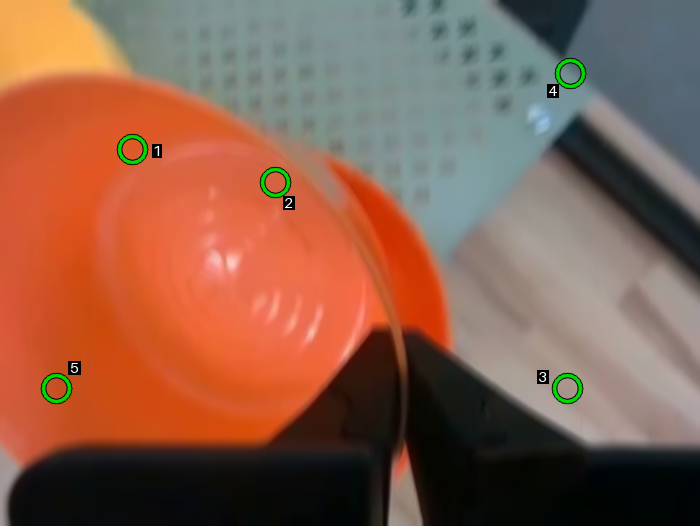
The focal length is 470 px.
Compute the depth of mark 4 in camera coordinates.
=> 18.4 centimeters
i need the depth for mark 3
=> 30.8 centimeters
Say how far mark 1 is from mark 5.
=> 7.3 centimeters
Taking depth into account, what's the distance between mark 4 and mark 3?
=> 20.8 centimeters
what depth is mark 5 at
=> 13.7 centimeters
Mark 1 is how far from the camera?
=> 12.8 centimeters
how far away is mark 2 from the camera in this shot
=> 12.9 centimeters
